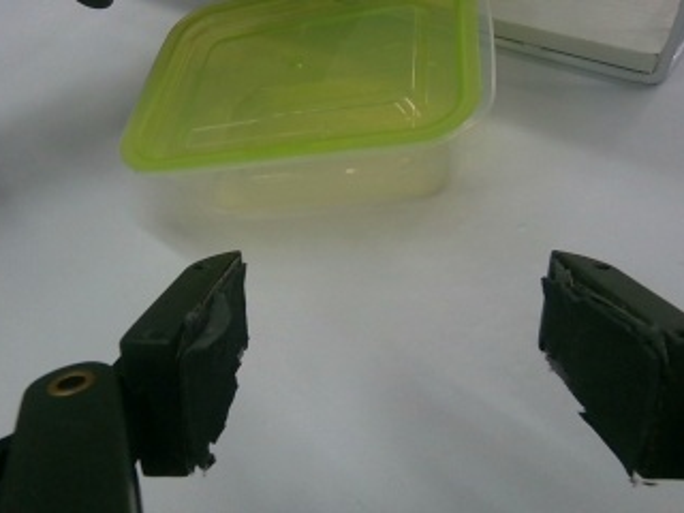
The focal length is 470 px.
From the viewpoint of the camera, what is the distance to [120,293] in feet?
0.754

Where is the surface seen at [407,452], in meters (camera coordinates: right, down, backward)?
(0.023, 0.067, -0.159)

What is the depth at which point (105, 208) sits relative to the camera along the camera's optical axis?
0.263 metres

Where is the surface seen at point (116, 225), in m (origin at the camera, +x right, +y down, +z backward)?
(-0.122, -0.017, -0.254)

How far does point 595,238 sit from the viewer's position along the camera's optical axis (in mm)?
176

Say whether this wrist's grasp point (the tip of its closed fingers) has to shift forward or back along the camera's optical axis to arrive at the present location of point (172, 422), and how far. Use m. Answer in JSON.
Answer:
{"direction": "back", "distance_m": 0.042}

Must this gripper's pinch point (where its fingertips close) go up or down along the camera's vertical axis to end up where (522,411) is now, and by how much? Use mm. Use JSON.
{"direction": "down", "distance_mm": 46}

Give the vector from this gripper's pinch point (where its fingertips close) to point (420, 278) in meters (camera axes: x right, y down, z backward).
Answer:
(0.020, 0.003, -0.076)

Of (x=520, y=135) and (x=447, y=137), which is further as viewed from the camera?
(x=520, y=135)

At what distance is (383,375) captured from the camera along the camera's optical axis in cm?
17.4

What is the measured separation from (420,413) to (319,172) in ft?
0.409

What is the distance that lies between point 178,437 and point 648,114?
0.218 m

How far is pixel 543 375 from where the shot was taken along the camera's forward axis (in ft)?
0.519

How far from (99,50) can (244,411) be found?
30.9 cm

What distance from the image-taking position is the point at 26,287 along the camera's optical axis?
0.250m

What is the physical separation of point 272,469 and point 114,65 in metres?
0.305

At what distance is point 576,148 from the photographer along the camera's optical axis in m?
0.197

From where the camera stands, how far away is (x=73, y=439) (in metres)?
0.057

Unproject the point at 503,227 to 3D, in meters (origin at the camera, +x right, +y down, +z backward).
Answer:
(0.066, -0.012, -0.189)

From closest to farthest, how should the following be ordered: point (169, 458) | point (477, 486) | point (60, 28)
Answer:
point (169, 458)
point (477, 486)
point (60, 28)

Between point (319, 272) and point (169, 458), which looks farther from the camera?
point (319, 272)

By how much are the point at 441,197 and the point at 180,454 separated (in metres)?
0.159

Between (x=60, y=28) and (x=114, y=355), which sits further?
(x=60, y=28)

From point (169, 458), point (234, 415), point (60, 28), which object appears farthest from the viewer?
point (60, 28)

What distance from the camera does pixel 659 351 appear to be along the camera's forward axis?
66mm

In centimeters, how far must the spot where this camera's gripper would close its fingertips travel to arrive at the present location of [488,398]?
7.5

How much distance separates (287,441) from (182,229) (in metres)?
0.123
